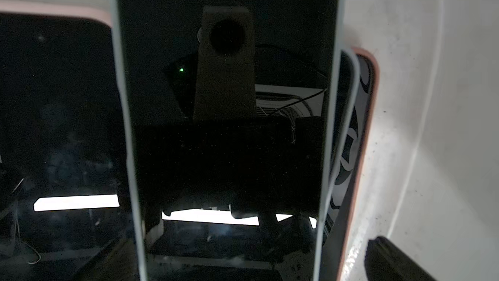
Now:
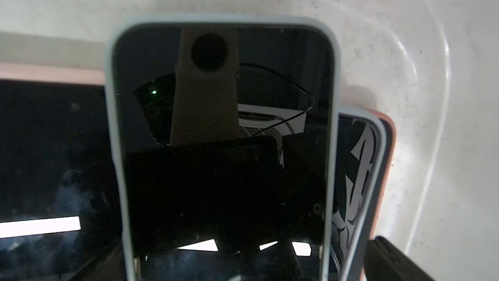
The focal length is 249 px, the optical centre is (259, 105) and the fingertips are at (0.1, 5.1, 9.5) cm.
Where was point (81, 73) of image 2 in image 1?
[85, 10]
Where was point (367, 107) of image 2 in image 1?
[353, 47]
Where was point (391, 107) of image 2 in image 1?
[381, 47]
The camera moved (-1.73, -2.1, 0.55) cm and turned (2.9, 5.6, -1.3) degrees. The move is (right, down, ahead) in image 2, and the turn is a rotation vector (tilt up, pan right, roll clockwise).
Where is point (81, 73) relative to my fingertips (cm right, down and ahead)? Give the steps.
Match in image 1: (85, 10)
Lens distortion: small
With the camera's turn undone = (85, 10) rotated by (-2.9, -5.6, 1.3) degrees = (52, 13)
Disparity in y = 13 - 73 = -60 px
Pixels from centre = 13 - 105 = -92 px
Depth = (focal length · move down - pixels from centre · move ahead) / disparity = (249 · (-2.1) - (-92) · 0.55) / (-60) = (-522.9 - (-50.6)) / (-60) = -472.3 / (-60) = 7.9 cm
Right of the camera = (x - centre x) · depth / focal length = (81 - 259) · 7.9 / 249 = -5.6 cm
Down from the camera = (y - centre y) · depth / focal length = (73 - 105) · 7.9 / 249 = -1.0 cm
From the fingertips = (right, down, depth) - fingertips = (-5.6, -1.0, 7.9) - (0.1, 5.1, 9.5) = (-5.7, -6.1, -1.6) cm
Between the fingers? no
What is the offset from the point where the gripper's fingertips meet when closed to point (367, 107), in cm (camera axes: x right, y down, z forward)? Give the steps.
Match in image 1: (353, 47)
Lens distortion: small
With the camera's turn undone = (353, 47) rotated by (-2.9, -5.6, 1.3) degrees = (326, 64)
Disparity in y = 64 - 107 = -43 px
Pixels from centre = 64 - 105 = -41 px
Depth = (focal length · move down - pixels from centre · move ahead) / disparity = (249 · (-2.1) - (-41) · 0.55) / (-43) = (-522.9 - (-22.55)) / (-43) = -500.35 / (-43) = 11.6 cm
Right of the camera = (x - centre x) · depth / focal length = (367 - 259) · 11.6 / 249 = 5.0 cm
Down from the camera = (y - centre y) · depth / focal length = (107 - 105) · 11.6 / 249 = 0.1 cm
From the fingertips = (right, down, depth) - fingertips = (5.0, 0.1, 11.6) - (0.1, 5.1, 9.5) = (4.9, -5.0, 2.1) cm
Between the fingers? no
